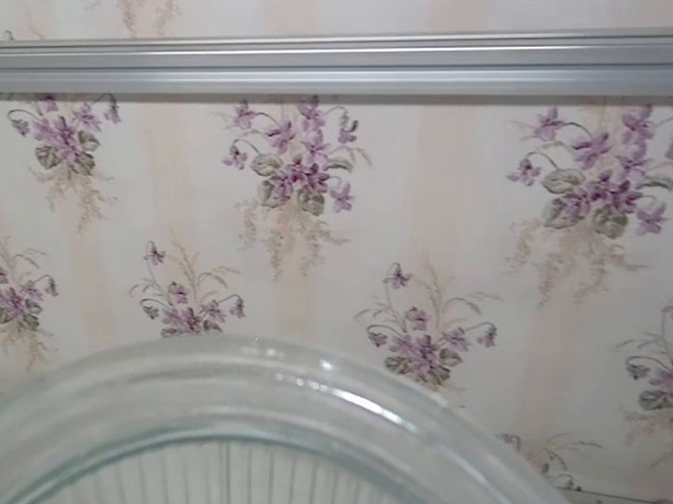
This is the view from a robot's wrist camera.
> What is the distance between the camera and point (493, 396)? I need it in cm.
63.0
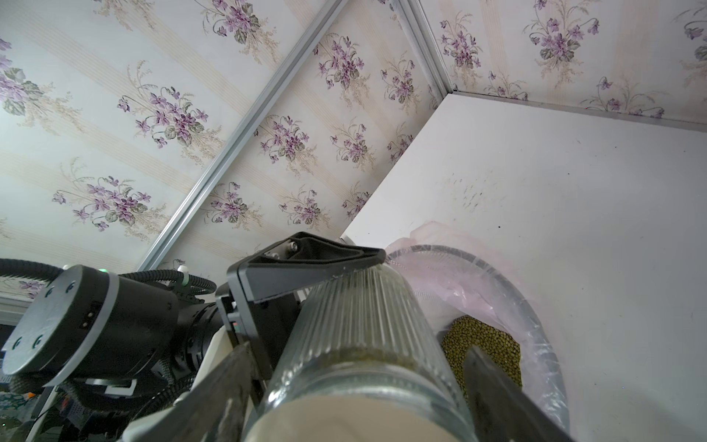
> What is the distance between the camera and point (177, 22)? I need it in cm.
44.5
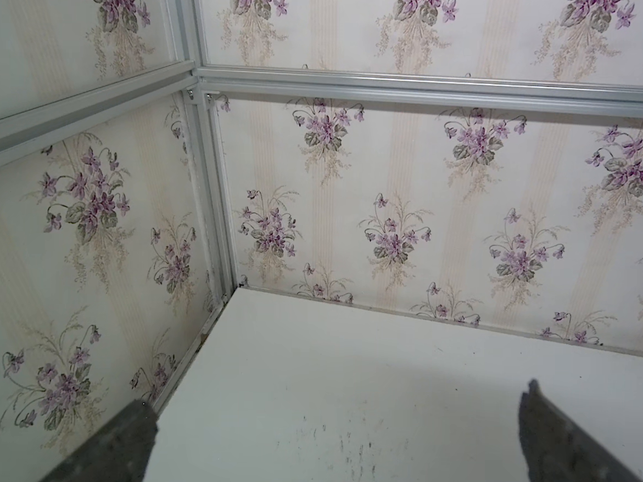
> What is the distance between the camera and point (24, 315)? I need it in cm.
37.8
